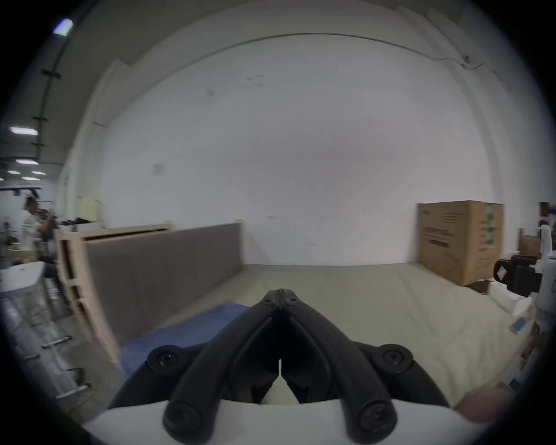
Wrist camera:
Operator: Find the distance between the spot at pixel (316, 266) and the camera. Tell me briefly.
Robot: About 124 cm from the camera.
Operator: Which is at a greater distance from the camera, the spot at pixel (248, 195) or the spot at pixel (204, 233)? Tell me briefly.
Robot: It's the spot at pixel (248, 195).
Operator: Say the depth of the spot at pixel (215, 202). Tell me briefly.
Robot: The depth is 143 cm.
Operator: is the spot at pixel (293, 252) behind the spot at pixel (174, 246) depth-wise
Robot: yes
Operator: Need depth of the spot at pixel (244, 182) from the camera. Tell me briefly.
Robot: The depth is 136 cm.
